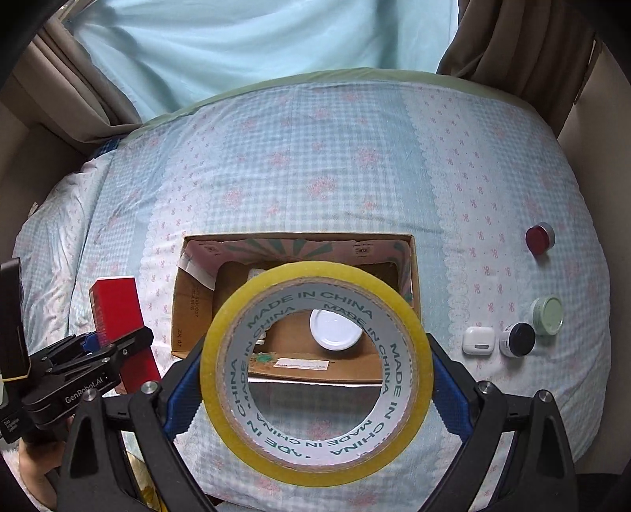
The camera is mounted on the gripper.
- depth of the checked bedspread at (335, 166): 41 cm
- dist pixel (314, 253) to the yellow tape roll at (316, 366): 15 cm
- the white earbud case z distance from camera: 29 cm
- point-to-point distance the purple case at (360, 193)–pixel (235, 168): not in the image
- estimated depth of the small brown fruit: not in frame
- pixel (328, 97) camera depth: 46 cm
